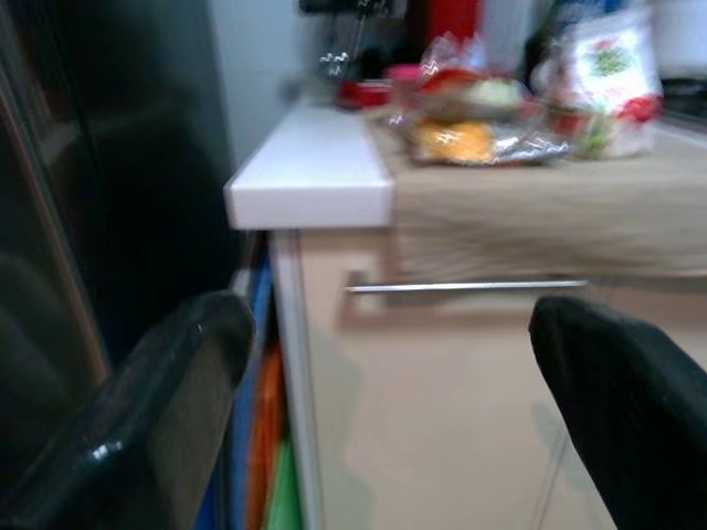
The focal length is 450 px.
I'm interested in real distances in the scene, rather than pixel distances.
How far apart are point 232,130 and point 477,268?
0.665m

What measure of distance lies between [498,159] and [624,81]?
139 millimetres

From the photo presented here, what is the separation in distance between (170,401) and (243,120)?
89.3 centimetres

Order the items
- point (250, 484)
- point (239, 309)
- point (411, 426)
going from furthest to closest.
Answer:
point (411, 426), point (250, 484), point (239, 309)

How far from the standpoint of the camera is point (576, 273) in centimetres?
38.4

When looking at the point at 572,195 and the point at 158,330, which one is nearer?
the point at 158,330

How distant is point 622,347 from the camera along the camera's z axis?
0.071 metres

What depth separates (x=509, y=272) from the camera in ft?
1.261

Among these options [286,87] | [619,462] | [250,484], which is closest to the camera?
[619,462]

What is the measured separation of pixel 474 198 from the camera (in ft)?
1.140

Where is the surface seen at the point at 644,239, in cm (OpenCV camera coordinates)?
(23.2, -2.1, 36.3)

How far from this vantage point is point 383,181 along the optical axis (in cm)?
35.4

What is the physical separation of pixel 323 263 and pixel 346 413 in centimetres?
19.2

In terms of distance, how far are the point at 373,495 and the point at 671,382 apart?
580mm

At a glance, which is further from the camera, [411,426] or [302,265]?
[411,426]

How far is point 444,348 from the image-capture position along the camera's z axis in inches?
17.56

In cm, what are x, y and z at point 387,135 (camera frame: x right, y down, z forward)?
(3.3, -14.2, 49.8)

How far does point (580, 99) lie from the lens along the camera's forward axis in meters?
0.388

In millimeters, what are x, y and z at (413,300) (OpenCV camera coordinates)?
(52, 33, 415)

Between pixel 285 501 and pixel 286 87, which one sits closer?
pixel 285 501

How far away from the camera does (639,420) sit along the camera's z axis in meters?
0.066

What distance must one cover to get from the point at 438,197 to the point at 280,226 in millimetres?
130

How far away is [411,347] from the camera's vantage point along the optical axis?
446 millimetres
